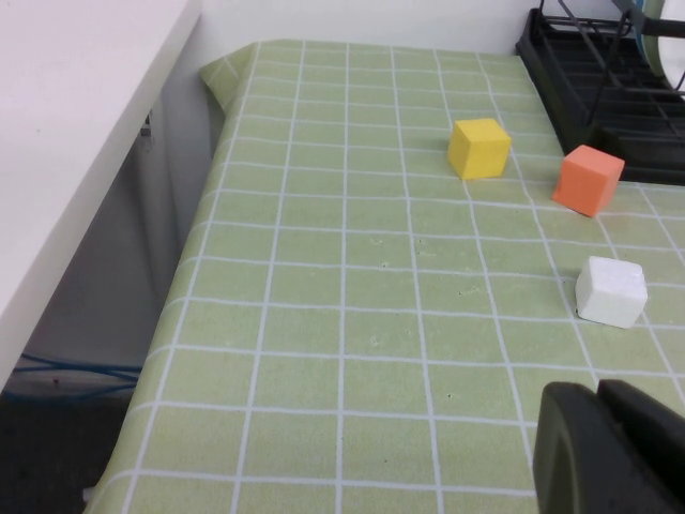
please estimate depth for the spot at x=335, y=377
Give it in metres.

0.374 metres.

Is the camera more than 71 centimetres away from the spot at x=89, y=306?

Yes.

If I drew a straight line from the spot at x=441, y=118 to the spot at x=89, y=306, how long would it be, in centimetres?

64.8 centimetres.

